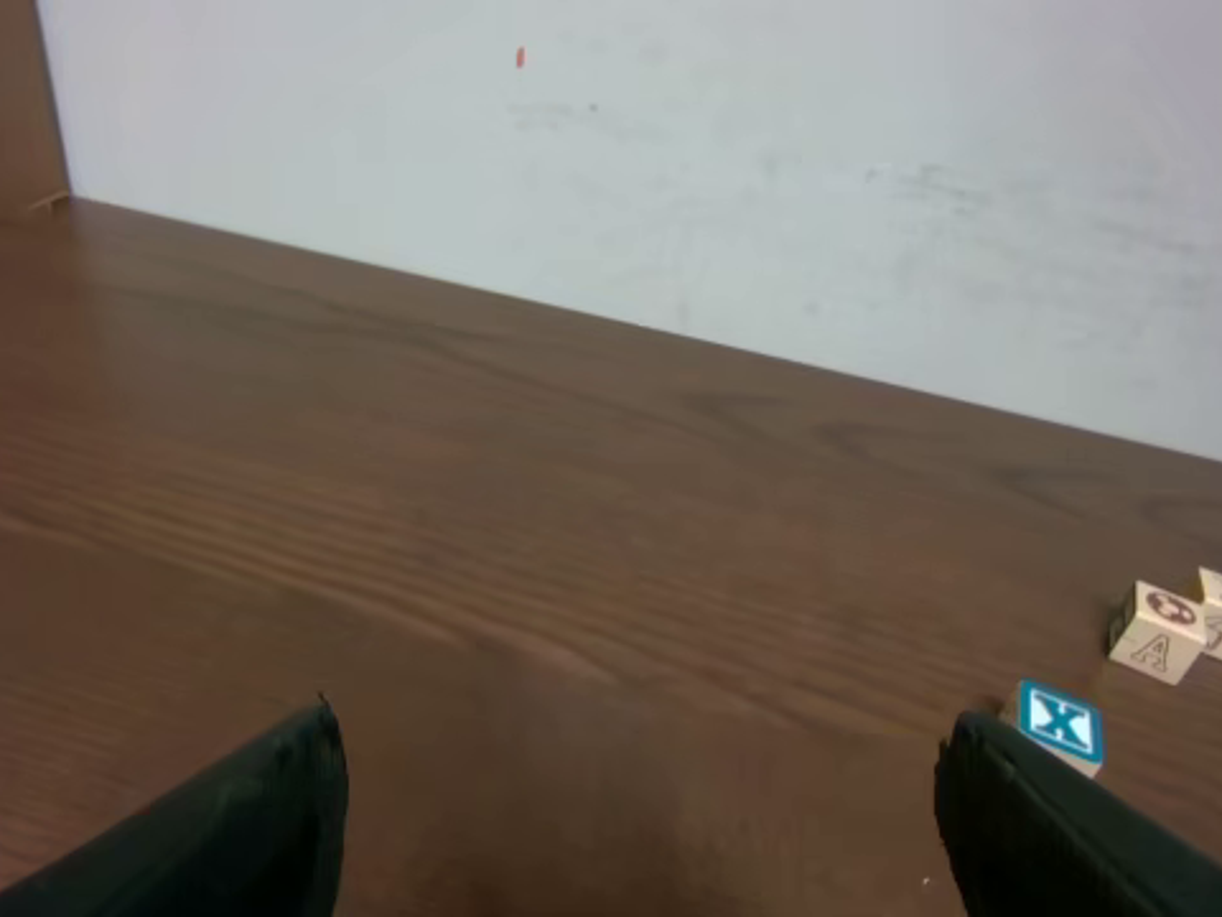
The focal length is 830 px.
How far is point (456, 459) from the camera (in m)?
0.433
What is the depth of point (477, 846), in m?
0.257
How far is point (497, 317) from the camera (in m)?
0.593
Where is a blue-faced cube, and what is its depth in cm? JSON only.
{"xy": [1055, 717], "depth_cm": 30.3}
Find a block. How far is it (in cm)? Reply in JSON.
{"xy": [1157, 627], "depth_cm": 36.8}
